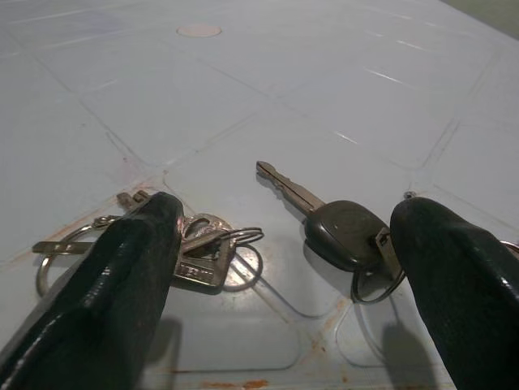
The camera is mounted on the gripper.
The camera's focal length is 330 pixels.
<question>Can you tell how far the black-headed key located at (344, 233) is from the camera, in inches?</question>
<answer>5.0in.</answer>
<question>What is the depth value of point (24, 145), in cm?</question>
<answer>17.3cm.</answer>
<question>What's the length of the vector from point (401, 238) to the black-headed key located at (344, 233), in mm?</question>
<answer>30mm.</answer>
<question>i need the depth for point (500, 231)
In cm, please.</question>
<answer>14.1cm.</answer>
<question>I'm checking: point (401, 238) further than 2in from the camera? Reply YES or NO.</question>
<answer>YES.</answer>
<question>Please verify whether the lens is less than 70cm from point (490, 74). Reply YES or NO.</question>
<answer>YES.</answer>
